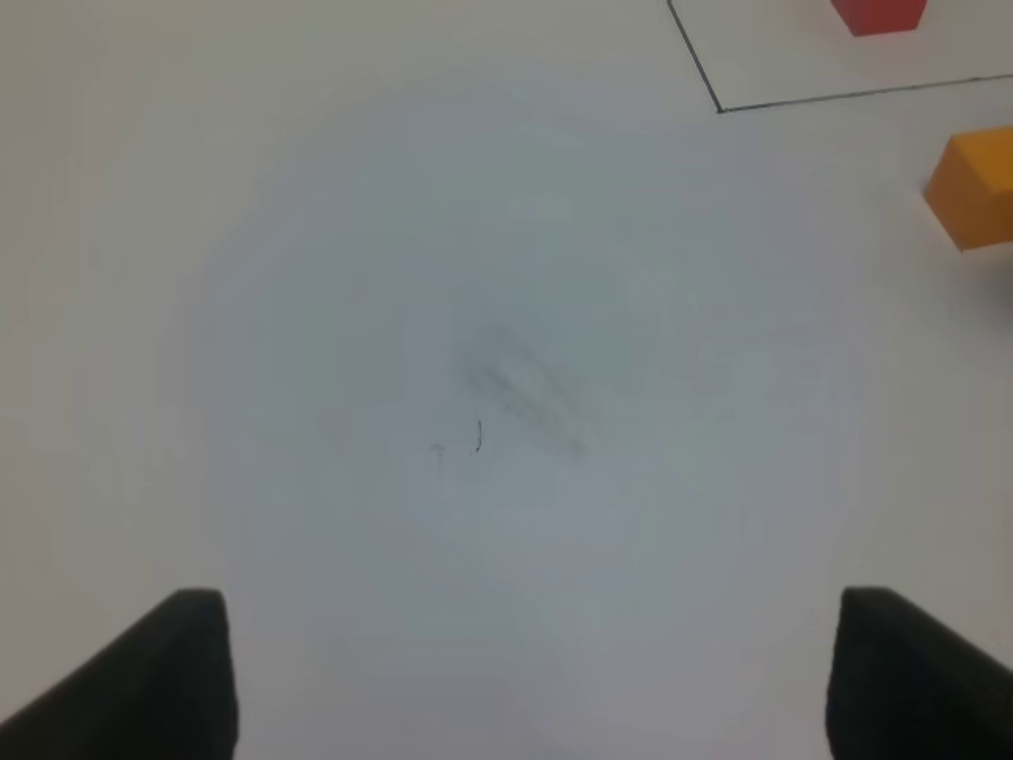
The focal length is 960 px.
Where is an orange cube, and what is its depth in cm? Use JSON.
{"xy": [972, 187], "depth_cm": 44.7}
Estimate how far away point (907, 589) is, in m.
0.373
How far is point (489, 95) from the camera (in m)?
0.529
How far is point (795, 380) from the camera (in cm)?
42.6
